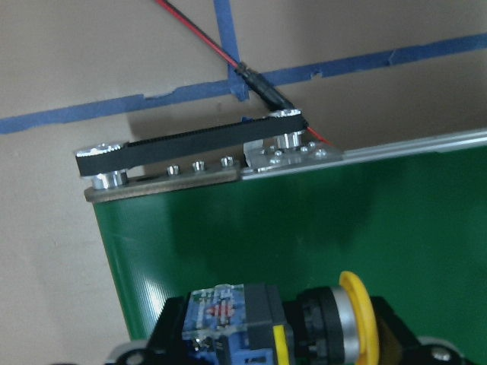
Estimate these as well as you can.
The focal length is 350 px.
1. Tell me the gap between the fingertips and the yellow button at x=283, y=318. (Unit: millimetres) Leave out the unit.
33
